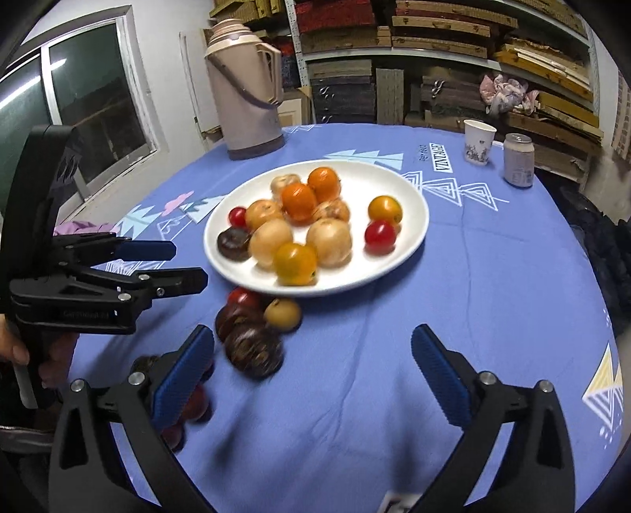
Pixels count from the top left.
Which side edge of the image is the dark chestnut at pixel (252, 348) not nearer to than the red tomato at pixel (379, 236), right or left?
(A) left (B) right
(B)
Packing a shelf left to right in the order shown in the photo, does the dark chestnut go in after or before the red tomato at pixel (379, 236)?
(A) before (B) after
(A)
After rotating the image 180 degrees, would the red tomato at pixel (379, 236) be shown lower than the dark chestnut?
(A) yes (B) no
(A)
